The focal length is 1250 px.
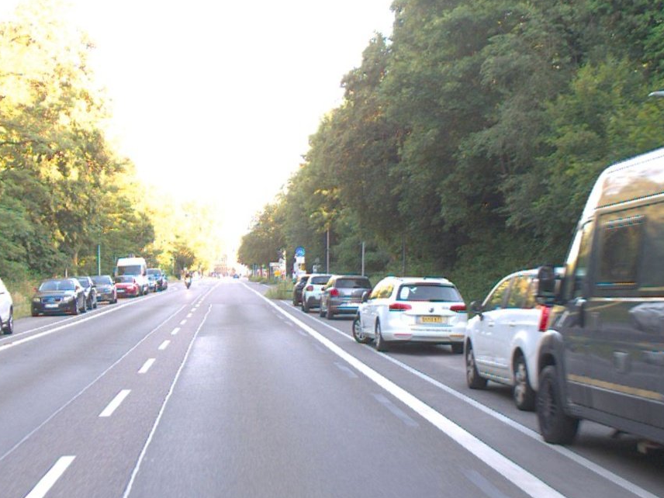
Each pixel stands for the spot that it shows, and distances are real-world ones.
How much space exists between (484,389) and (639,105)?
18.5 metres

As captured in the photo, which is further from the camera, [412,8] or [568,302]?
[412,8]

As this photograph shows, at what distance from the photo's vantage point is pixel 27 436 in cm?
1190

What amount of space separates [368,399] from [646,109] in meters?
19.9

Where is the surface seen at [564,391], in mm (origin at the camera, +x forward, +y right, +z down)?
(11446, 2097, 1228)

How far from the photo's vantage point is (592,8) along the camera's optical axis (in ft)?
123

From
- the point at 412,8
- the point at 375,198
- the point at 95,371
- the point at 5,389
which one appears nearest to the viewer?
the point at 5,389

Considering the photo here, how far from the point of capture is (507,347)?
51.2 feet

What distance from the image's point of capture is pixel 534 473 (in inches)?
395

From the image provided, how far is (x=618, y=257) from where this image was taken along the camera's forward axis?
1063 cm

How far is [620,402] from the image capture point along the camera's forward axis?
10.2 metres

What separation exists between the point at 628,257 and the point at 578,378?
1.27 metres

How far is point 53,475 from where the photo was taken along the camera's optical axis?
9.42 m

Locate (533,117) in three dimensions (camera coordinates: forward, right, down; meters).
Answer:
(37.92, 6.00, -3.73)

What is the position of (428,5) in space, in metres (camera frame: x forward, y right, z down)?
(46.68, 3.55, -8.59)

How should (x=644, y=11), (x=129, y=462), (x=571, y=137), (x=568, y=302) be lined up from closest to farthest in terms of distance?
(x=129, y=462)
(x=568, y=302)
(x=571, y=137)
(x=644, y=11)

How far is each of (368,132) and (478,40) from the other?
40.3ft

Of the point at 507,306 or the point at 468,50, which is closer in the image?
the point at 507,306

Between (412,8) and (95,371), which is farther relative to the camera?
(412,8)

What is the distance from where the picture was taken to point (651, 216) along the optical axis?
31.5ft

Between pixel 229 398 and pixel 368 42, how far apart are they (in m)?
44.6

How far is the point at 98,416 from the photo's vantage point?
13.5 metres

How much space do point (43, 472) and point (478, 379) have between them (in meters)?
8.94
